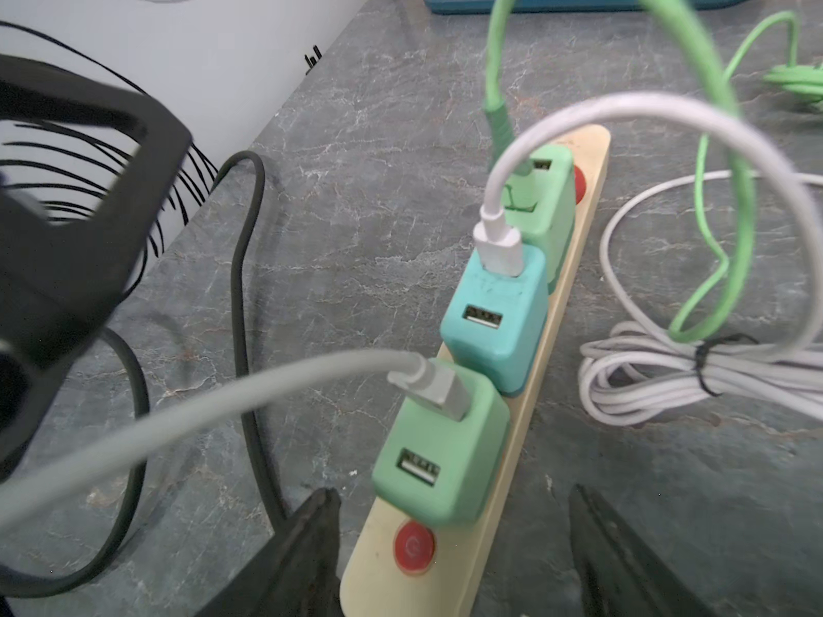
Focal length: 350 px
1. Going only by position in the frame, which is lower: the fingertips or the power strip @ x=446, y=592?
the power strip @ x=446, y=592
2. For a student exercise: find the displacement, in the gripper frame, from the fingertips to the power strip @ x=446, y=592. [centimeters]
left: 0.4 cm, down: 5.1 cm, forward: 0.5 cm
